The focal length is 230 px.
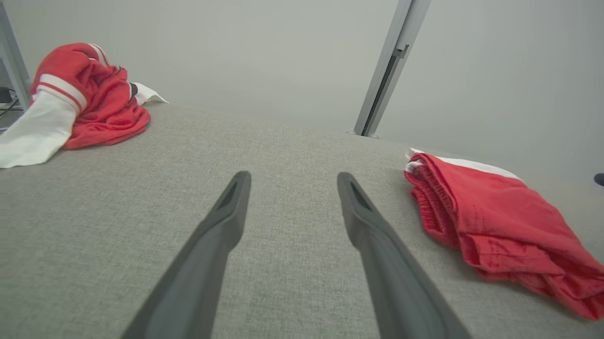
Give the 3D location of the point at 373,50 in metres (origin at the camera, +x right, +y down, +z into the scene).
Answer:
(0.184, -0.291, 0.589)

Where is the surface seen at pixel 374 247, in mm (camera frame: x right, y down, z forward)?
(22, 26, 69)

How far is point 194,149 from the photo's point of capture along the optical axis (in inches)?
10.76

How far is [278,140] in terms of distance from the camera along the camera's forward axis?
1.096 ft

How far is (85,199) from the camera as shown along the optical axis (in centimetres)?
18.9

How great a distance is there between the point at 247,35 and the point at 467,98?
0.635 metres

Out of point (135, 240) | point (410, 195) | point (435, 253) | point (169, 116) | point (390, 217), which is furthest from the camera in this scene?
point (169, 116)

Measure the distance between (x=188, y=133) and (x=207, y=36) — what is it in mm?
402

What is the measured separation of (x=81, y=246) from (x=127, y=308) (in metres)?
0.064

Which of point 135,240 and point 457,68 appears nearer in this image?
point 135,240

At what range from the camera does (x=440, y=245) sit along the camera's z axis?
0.695 ft

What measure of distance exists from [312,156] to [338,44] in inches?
16.21

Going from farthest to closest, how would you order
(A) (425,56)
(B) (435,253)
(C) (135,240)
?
(A) (425,56)
(B) (435,253)
(C) (135,240)

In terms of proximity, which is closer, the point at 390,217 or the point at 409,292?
the point at 409,292

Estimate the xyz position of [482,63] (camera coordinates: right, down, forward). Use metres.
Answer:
(0.485, -0.268, 0.595)

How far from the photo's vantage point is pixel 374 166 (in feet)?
1.026

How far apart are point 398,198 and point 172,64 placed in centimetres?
65.9

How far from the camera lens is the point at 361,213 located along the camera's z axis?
79 millimetres

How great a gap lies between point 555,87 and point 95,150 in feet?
3.408

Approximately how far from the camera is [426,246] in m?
0.209

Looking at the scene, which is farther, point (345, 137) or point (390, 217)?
point (345, 137)

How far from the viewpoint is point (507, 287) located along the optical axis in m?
0.186

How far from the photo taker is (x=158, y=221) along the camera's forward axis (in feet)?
0.603
